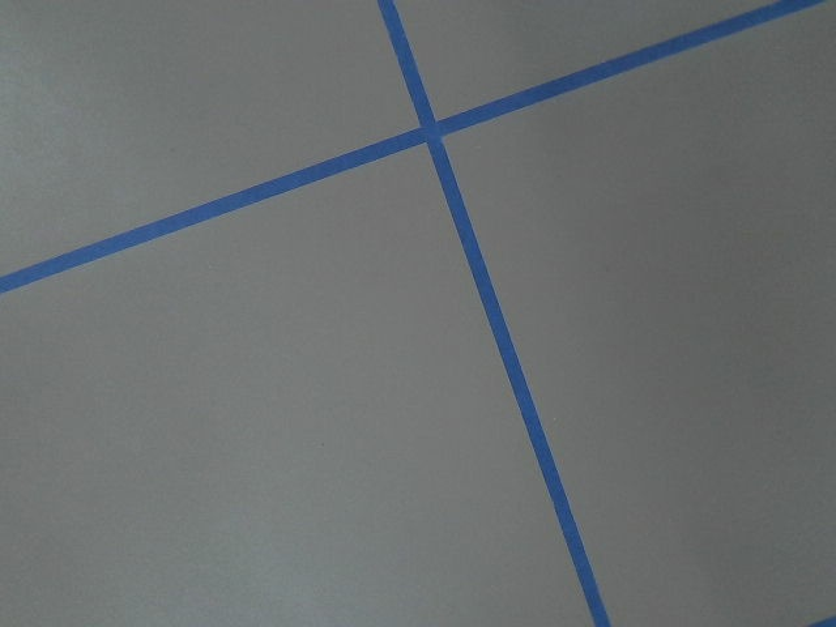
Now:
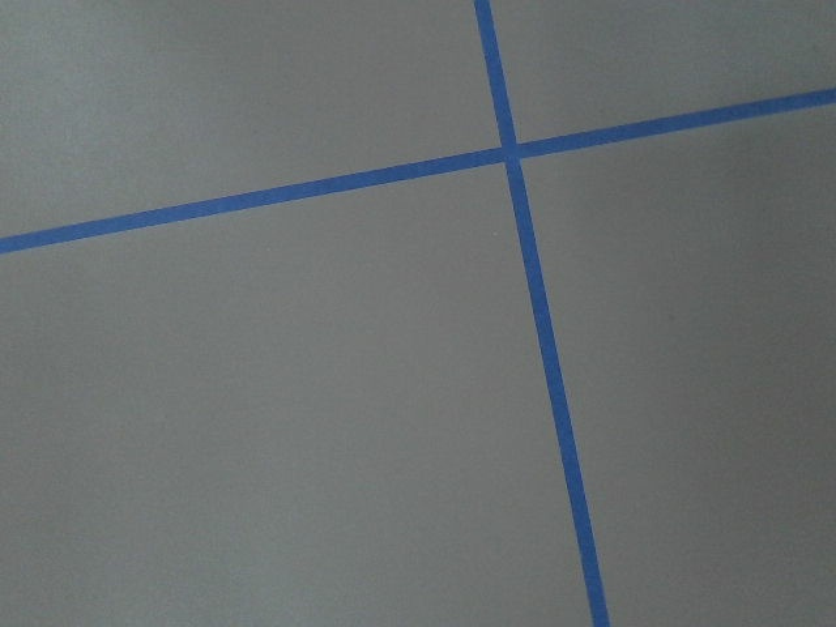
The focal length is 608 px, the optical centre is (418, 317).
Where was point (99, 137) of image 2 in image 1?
[17, 181]
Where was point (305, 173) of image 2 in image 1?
[230, 184]
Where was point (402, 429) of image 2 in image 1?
[370, 416]
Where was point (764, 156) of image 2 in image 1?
[679, 96]
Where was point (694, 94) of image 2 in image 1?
[603, 43]
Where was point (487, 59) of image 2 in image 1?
[393, 38]
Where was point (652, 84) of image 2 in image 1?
[561, 39]
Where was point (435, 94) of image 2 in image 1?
[346, 83]
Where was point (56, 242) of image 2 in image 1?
out of view
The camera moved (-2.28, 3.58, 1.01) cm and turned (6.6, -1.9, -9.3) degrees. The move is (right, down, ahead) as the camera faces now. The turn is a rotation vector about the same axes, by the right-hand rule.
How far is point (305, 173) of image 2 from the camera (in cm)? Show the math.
Match in image 1: (230, 184)
Lens distortion: small
With the camera's turn undone = (230, 184) rotated by (-6.6, 1.9, 9.3) degrees = (273, 230)
Shift in y = 230 - 173 = 57 px
Pixels from centre = 230 - 317 = -87 px
Depth = (focal length × move down - pixels from centre × move ahead) / shift = (608 × 3.58 - (-87) × 1.01) / 57 = (2176.64 - (-87.87)) / 57 = 2264.51 / 57 = 39.7 cm
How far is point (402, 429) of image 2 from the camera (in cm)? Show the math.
Match in image 1: (370, 416)
Lens distortion: small
With the camera's turn undone = (370, 416) rotated by (-6.6, 1.9, 9.3) degrees = (368, 481)
Shift in y = 481 - 429 = 52 px
Pixels from centre = 481 - 317 = 164 px
Depth = (focal length × move down - pixels from centre × move ahead) / shift = (608 × 3.58 - 164 × 1.01) / 52 = (2176.64 - 165.64) / 52 = 2011 / 52 = 38.7 cm
